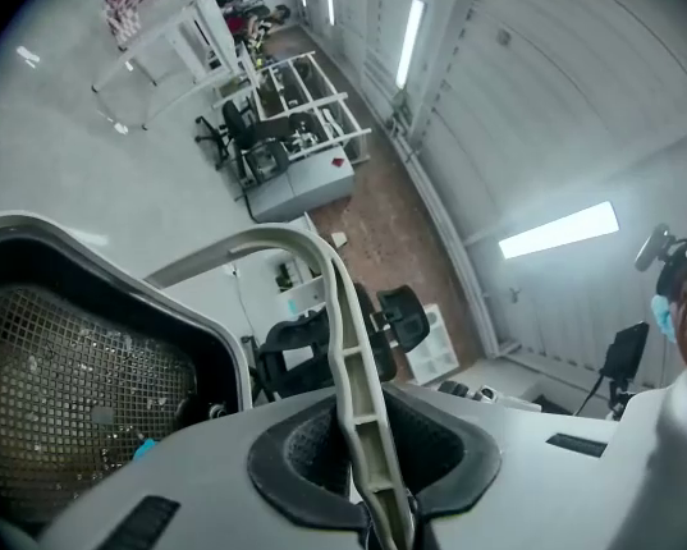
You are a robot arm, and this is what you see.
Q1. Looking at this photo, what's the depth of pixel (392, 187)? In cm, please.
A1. 277.8

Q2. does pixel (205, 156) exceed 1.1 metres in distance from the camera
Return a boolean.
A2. true

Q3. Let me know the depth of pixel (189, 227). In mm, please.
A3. 1185

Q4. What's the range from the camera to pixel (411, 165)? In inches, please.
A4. 100.3

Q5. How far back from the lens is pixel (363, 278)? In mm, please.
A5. 2677

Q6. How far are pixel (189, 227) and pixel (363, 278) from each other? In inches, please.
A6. 81.2

